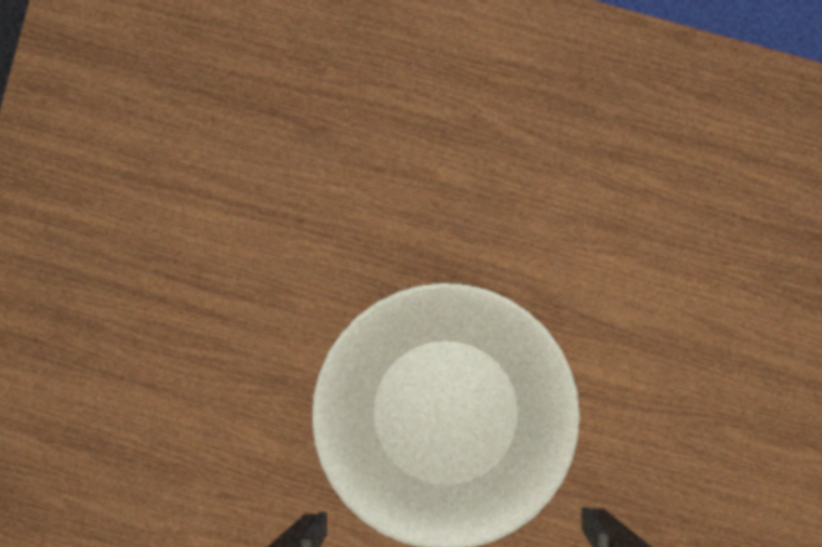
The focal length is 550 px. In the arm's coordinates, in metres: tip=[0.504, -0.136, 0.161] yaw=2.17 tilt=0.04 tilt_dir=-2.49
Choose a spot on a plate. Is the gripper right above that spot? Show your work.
Plate: pixel (446, 417)
Spot straight below the gripper: (451, 402)
Offset right in the picture ~ -0.003 m
Offset up in the picture ~ -0.009 m
Picture right, in the arm's axes = (cos(yaw), sin(yaw)) = (cos(2.17), sin(2.17)) = (-0.564, 0.826)
Picture up, in the arm's axes = (-sin(yaw), cos(yaw)) = (-0.826, -0.564)
Move = offset right * picture right + offset up * picture up = -0.003 * (-0.564, 0.826) + (-0.009) * (-0.826, -0.564) = (0.009, 0.003) m
Goal = tip + move = (0.504, -0.136) + (0.009, 0.003) = (0.513, -0.133) m
Length of the move = sqrt(0.009**2 + 0.003**2) = 0.009 m
Lined up (within 0.02 m)? 0.009 < 0.02, so yes
